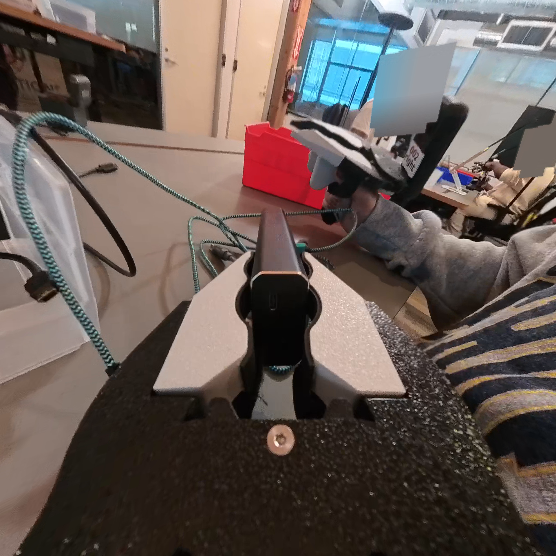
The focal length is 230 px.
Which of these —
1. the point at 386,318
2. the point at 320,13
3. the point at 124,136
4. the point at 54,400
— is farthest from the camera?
the point at 320,13

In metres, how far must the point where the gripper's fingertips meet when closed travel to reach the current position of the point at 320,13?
6.420

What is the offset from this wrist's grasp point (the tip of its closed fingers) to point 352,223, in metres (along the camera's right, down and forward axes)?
(0.114, -0.068, 0.205)

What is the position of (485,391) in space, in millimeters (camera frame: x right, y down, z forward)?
(124, 68, 139)

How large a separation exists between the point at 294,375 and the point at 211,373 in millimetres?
115

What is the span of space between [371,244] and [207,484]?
0.376m

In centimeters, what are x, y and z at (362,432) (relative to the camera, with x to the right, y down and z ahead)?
(1.9, 3.4, 5.1)

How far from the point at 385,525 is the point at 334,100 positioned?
6176 millimetres

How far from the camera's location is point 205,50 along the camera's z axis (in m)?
3.463

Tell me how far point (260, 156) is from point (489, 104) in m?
6.796

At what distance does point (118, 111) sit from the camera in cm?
316.0

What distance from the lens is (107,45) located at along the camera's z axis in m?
1.207

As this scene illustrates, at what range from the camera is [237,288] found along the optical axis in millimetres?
100

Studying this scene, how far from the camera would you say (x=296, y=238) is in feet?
1.149

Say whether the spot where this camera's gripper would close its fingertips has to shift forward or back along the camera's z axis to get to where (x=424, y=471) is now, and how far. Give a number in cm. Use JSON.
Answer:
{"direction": "back", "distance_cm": 10.7}

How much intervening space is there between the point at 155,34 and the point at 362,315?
179.17 inches

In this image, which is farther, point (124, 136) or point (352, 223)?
point (124, 136)

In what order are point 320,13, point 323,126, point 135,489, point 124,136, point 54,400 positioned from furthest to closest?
1. point 320,13
2. point 124,136
3. point 323,126
4. point 54,400
5. point 135,489

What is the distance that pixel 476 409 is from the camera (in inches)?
5.33

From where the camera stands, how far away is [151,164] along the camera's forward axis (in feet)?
1.413

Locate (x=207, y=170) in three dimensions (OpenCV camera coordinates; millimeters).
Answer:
(-148, -225, 490)

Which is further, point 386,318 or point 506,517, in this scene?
point 386,318

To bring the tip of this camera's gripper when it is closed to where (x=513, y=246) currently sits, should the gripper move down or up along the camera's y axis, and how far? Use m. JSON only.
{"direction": "up", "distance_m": 0.025}

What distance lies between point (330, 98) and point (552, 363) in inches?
240.18

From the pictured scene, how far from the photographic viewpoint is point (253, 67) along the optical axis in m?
4.096

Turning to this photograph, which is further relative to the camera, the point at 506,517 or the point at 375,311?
the point at 375,311

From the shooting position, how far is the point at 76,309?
10.6 centimetres
